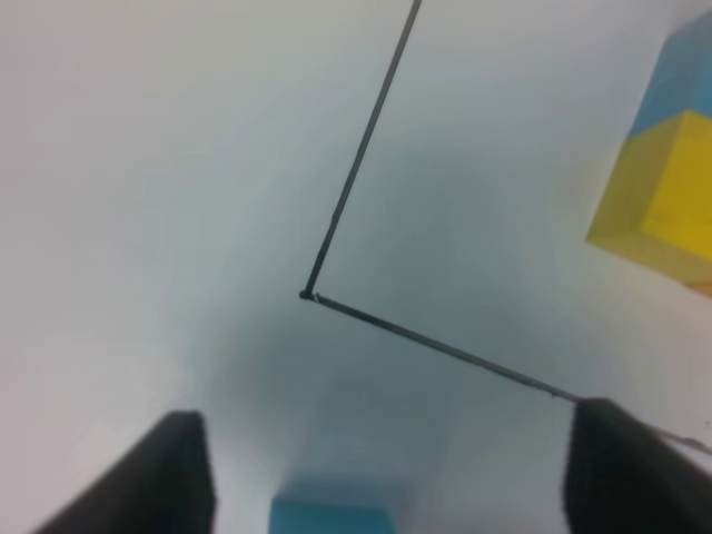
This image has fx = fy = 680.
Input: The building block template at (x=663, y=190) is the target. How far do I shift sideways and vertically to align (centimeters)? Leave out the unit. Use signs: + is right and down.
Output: 9.1, -1.7
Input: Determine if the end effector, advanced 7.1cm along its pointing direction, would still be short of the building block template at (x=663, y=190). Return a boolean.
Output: true
